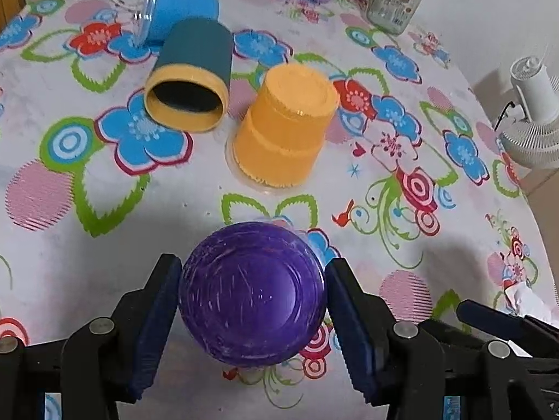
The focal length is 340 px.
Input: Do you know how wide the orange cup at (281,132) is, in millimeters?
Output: It measures about 57mm.
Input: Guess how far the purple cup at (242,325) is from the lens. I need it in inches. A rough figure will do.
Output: It's 4in away.
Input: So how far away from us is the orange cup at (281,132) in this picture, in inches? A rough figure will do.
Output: Approximately 9in.
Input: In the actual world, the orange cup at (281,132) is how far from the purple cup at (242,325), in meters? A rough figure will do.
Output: Somewhere around 0.14m.
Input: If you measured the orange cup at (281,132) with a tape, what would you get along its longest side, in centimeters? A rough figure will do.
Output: 9cm.
